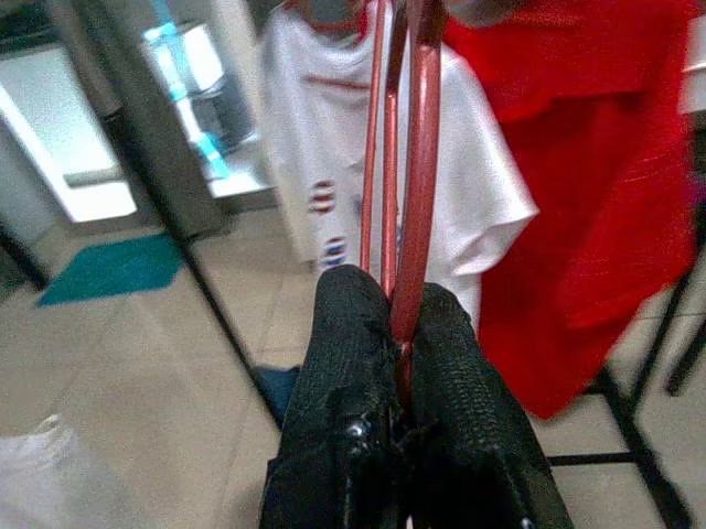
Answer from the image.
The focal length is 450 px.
1. What's the depth to the surface at 313,367? Tell me briefly.
That's 66mm.
2. Which object has the greater depth, the surface at 660,99 or the surface at 215,463? Tell me briefly.
The surface at 215,463 is further away.
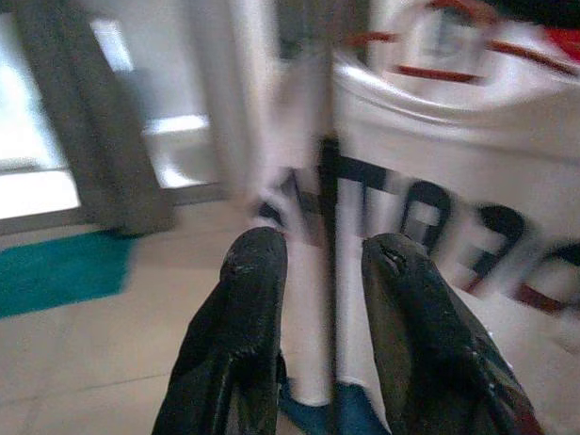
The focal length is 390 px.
3. What's the depth to the surface at 437,161? Tell me briefly.
That's 355mm.
4. Which object has the greater depth, the surface at 563,325 or the surface at 554,150? Tell me briefly.
The surface at 563,325 is further away.
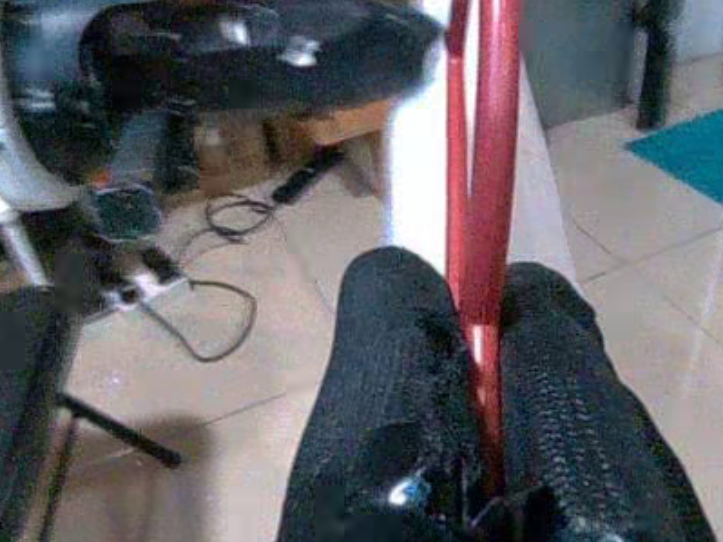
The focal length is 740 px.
5. What's the depth to the surface at 421,49? Tell me briefly.
That's 172mm.
6. Which object has the greater depth, the surface at 241,363 or the surface at 613,381? Tell me briefly.
The surface at 241,363 is further away.
